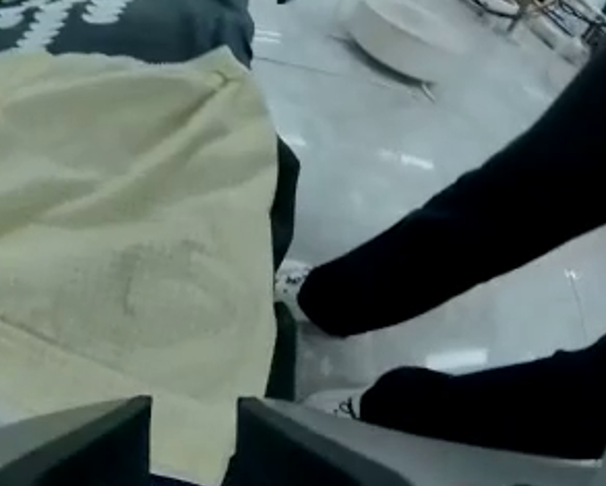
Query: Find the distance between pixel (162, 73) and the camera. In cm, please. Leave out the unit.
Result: 22.4
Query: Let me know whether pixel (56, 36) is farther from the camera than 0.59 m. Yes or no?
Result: no
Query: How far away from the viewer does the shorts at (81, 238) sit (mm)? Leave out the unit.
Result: 154
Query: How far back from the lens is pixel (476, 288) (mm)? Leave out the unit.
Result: 851
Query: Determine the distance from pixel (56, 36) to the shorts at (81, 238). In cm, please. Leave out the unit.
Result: 29.3
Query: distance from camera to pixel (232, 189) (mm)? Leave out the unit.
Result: 223
